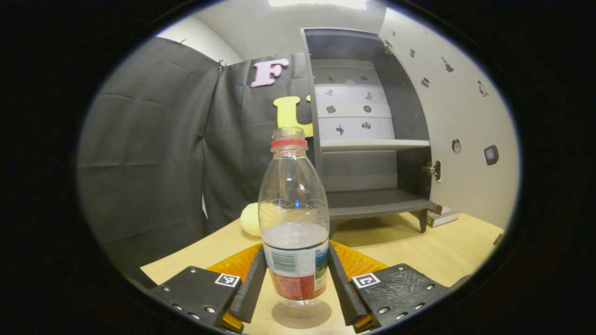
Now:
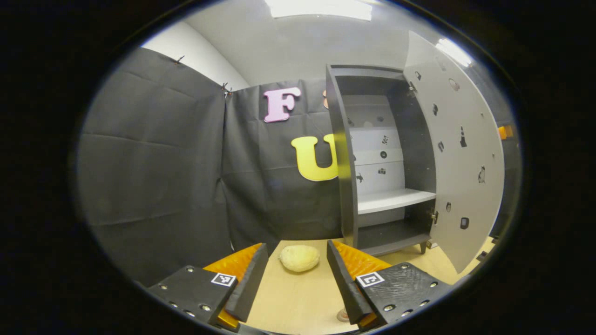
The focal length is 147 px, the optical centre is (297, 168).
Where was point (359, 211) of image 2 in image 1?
[322, 143]
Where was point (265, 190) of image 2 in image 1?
[243, 149]
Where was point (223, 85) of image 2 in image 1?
[219, 62]
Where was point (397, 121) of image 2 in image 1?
[382, 81]
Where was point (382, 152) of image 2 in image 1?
[366, 107]
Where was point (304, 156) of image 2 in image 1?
[284, 113]
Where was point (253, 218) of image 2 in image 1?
[229, 180]
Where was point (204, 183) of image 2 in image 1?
[185, 140]
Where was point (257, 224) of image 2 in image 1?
[232, 186]
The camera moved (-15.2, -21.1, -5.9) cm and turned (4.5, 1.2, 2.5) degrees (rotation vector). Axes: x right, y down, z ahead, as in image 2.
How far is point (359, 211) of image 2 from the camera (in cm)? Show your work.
Same point in image 1: (322, 143)
Lens distortion: too large to triangulate
Depth by eye ≈ 44.6 cm
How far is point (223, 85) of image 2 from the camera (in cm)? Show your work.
Same point in image 1: (219, 62)
Lens distortion: too large to triangulate
Depth by eye ≈ 100.5 cm
